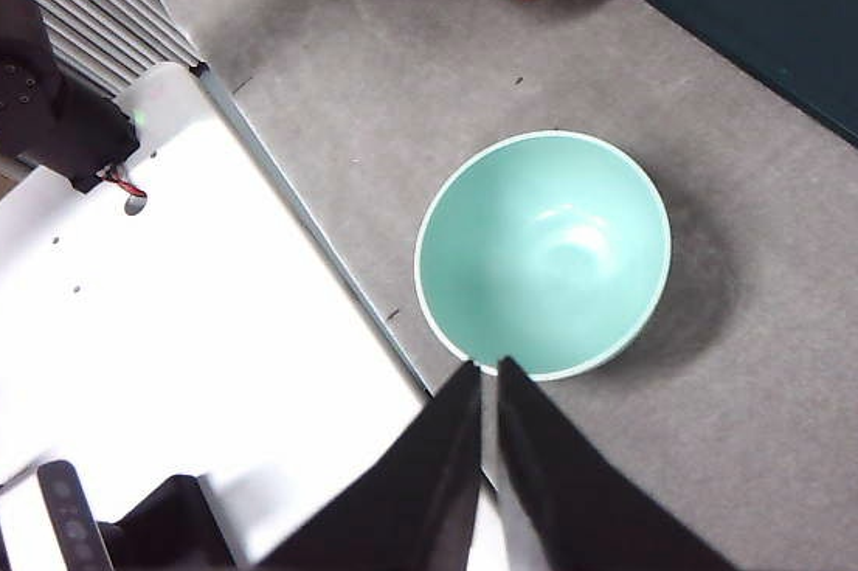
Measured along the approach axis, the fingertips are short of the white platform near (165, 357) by 10.6 inches.
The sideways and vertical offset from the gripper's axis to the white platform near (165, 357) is 7.8 inches to the left and 6.6 inches down.
